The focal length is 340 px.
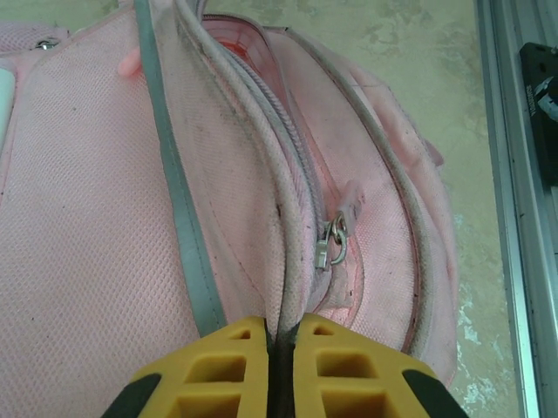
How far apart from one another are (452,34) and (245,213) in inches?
16.65

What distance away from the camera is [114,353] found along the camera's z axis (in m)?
0.111

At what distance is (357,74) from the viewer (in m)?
0.168

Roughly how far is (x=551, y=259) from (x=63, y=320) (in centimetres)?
31.9

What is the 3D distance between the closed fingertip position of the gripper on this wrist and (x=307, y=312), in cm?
1.1

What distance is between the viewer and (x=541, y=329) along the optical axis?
233 mm

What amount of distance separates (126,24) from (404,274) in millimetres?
193

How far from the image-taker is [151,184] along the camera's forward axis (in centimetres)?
14.0

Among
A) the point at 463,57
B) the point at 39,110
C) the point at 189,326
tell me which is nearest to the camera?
the point at 189,326

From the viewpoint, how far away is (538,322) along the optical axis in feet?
0.774

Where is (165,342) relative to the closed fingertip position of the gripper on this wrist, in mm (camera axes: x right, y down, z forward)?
(-36, 10, 15)

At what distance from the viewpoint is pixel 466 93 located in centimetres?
34.5

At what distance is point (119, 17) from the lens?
192 millimetres

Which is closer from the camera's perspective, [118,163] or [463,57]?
[118,163]

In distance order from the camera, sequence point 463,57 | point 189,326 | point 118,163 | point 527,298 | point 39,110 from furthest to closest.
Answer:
point 463,57
point 527,298
point 39,110
point 118,163
point 189,326

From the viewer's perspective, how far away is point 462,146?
0.306m

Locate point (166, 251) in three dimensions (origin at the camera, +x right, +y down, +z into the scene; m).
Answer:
(-0.039, 0.016, 0.123)

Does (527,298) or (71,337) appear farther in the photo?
(527,298)

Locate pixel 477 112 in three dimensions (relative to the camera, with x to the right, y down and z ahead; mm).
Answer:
(199, -93, 332)

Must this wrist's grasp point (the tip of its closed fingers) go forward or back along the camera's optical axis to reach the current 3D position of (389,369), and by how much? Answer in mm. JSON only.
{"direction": "back", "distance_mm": 31}

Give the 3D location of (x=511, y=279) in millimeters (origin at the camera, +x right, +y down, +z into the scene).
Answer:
(174, 53, 248)

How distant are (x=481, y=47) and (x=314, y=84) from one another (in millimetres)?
349

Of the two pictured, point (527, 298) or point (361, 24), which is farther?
point (361, 24)

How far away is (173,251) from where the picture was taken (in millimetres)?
122

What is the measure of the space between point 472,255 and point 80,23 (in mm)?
422

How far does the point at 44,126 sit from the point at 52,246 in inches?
2.80

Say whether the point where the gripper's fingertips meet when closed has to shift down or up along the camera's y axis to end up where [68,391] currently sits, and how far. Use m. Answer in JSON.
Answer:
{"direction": "down", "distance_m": 0.025}
